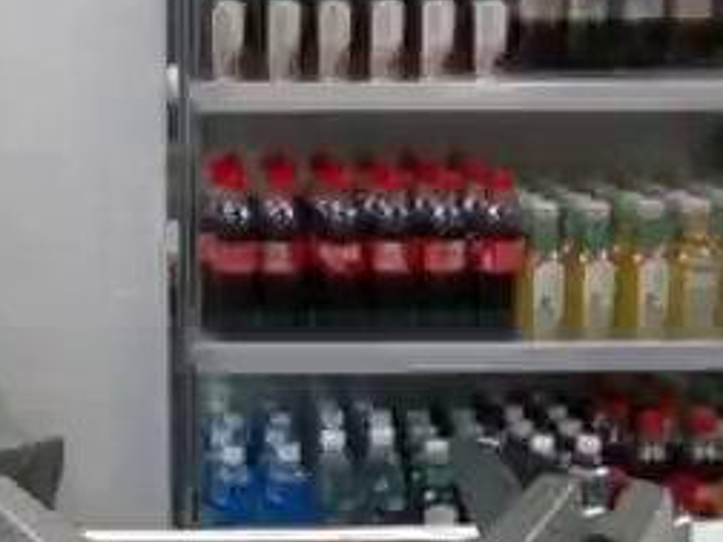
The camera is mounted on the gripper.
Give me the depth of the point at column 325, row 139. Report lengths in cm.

approx. 161.6 cm

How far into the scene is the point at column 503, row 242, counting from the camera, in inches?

approx. 53.6 in

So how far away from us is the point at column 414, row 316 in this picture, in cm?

approx. 138.2 cm

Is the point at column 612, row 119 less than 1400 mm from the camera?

no

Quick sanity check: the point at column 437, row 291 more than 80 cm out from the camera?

yes

